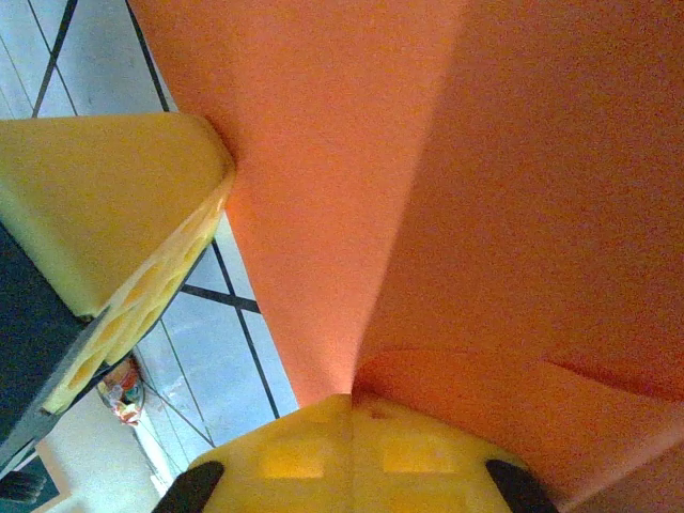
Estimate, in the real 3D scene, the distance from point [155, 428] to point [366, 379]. roughly 38.5cm
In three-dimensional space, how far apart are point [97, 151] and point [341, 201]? roughly 4.1cm
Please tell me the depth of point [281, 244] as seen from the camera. roughly 9.2cm
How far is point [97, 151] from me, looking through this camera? roughly 6.9cm
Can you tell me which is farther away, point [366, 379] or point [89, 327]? point [366, 379]
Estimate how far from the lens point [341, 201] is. roughly 7.2cm
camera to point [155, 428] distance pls roughly 39.9cm
